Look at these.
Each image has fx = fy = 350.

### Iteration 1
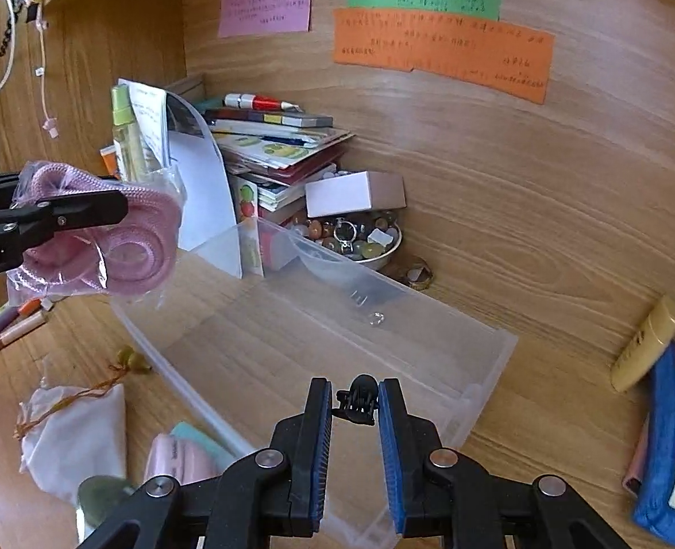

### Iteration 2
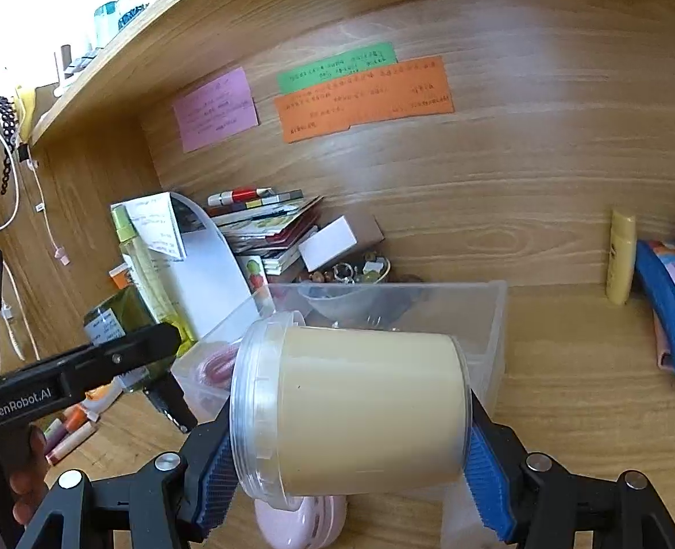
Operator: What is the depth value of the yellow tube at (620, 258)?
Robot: approx. 0.267 m
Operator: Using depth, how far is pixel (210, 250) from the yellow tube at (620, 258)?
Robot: approx. 0.428 m
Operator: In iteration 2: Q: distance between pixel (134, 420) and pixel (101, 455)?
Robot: approx. 0.059 m
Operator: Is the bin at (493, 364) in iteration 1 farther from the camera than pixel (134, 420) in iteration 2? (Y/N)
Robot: N
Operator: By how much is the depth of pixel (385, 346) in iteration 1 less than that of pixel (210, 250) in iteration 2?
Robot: 0.076 m
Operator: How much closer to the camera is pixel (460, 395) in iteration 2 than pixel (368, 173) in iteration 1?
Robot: 0.203 m
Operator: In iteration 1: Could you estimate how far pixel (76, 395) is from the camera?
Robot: approx. 0.210 m
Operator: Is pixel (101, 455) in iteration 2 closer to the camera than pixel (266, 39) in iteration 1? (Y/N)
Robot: Y
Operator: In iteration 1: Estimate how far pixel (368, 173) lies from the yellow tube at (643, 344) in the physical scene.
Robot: approx. 0.282 m
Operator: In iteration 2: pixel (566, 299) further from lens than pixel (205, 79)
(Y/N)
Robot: N
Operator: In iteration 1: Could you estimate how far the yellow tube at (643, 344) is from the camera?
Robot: approx. 0.212 m
